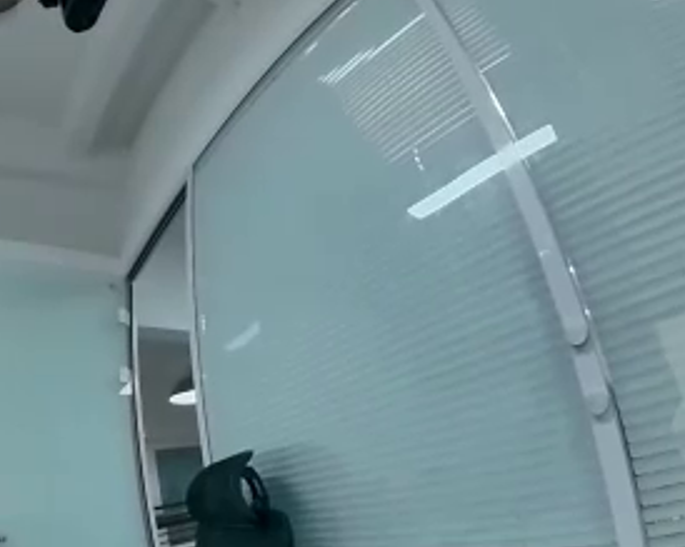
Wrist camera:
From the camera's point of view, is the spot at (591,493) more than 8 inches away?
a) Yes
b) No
a
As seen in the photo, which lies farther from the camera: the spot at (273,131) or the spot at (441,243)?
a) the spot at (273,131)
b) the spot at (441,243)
a
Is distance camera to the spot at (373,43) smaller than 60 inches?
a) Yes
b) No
a
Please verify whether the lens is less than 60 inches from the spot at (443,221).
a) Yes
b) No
a
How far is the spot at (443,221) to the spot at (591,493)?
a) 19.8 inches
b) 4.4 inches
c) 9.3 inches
a
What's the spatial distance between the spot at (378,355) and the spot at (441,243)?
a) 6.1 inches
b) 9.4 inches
b
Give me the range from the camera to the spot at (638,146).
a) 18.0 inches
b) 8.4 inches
a
